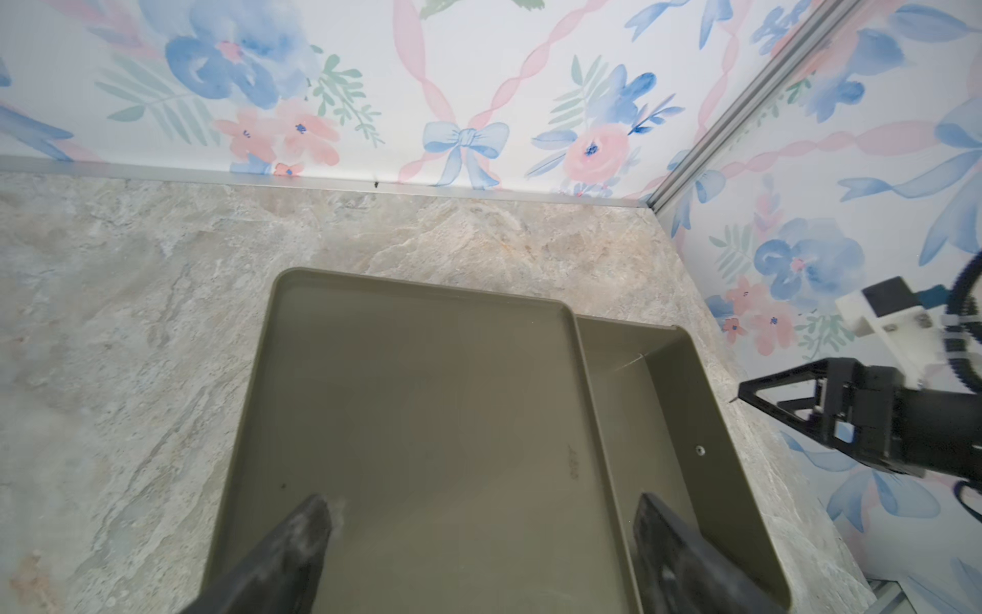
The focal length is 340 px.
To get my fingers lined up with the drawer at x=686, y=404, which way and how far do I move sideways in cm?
Right by 18.4 centimetres
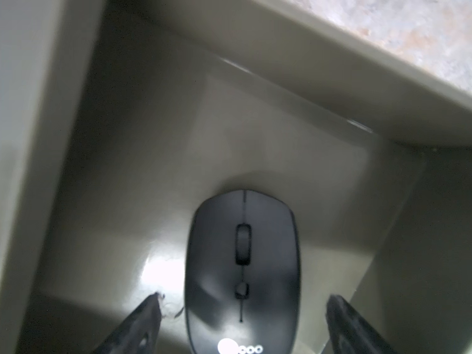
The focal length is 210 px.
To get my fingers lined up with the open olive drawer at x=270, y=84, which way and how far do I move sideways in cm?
Right by 1.0 centimetres
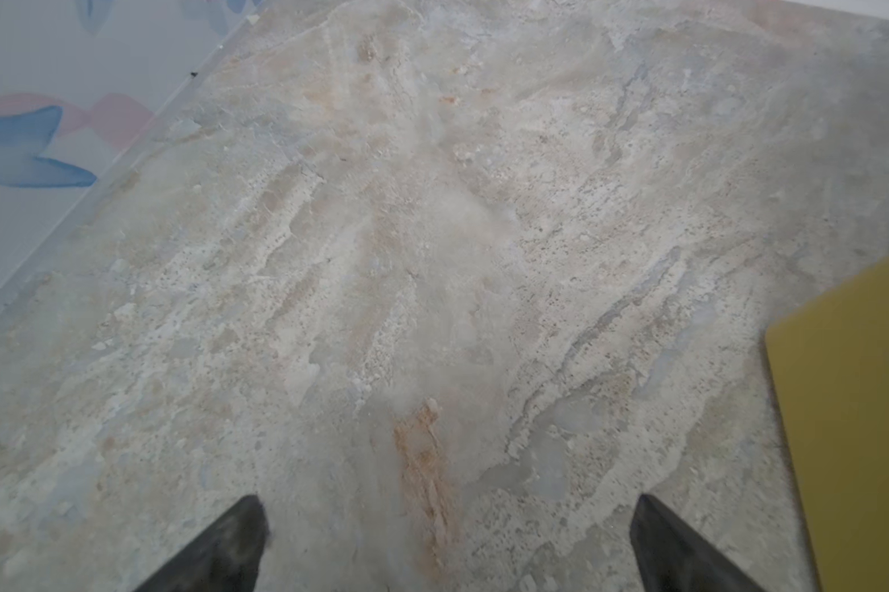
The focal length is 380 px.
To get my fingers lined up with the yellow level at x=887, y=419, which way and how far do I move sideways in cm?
Right by 13.8 centimetres
